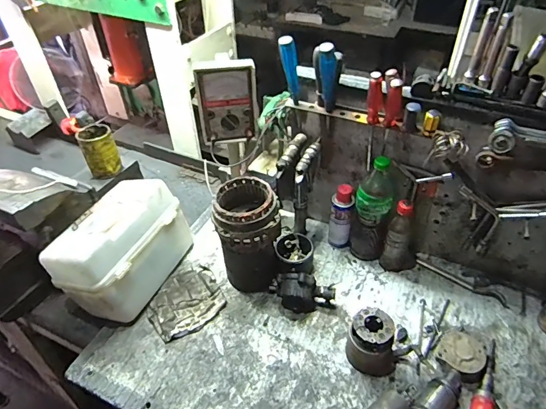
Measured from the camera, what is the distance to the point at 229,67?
0.774 metres

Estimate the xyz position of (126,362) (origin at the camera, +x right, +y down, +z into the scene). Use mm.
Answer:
(-285, 308, 761)

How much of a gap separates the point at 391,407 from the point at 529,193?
1.520 feet

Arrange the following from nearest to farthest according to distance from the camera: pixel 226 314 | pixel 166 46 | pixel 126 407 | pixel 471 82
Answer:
1. pixel 471 82
2. pixel 126 407
3. pixel 226 314
4. pixel 166 46

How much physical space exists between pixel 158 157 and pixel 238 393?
82.7 cm

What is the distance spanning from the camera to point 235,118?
0.851 meters

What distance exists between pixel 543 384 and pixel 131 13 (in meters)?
1.320

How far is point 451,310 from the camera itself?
2.675 ft

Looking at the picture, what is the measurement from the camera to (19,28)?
4.535ft

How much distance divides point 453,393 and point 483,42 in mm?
576

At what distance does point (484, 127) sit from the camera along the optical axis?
2.197 feet

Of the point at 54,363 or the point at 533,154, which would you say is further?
the point at 54,363

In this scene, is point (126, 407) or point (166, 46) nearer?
point (126, 407)

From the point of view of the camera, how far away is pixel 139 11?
42.75 inches

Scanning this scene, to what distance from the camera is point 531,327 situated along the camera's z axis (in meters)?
0.776

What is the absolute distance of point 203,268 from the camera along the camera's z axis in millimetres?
919

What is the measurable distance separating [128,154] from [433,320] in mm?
1055

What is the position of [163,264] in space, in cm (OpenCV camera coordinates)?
(-24.7, 13.6, 88.0)

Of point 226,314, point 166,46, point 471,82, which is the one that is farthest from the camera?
point 166,46

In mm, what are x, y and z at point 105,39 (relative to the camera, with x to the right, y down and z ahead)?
(-603, -594, 1411)

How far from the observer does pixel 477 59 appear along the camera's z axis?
608 millimetres

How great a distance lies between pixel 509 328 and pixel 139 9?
3.947 feet

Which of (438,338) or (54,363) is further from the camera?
(54,363)
